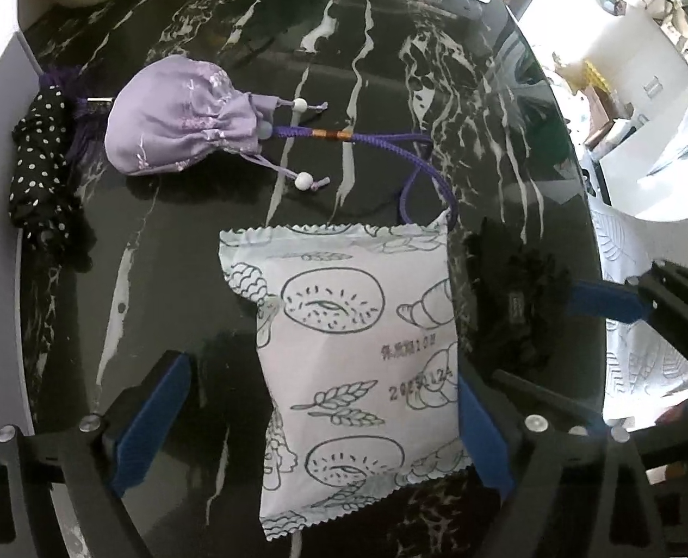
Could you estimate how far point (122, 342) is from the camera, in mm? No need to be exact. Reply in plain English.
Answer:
The estimated depth of point (122, 342) from the camera is 106 mm.
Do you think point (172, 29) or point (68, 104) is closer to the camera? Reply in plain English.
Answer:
Of point (172, 29) and point (68, 104), the one in front from the camera's view is point (68, 104).
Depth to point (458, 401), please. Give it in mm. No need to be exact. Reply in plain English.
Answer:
The camera is separated from point (458, 401) by 104 mm.
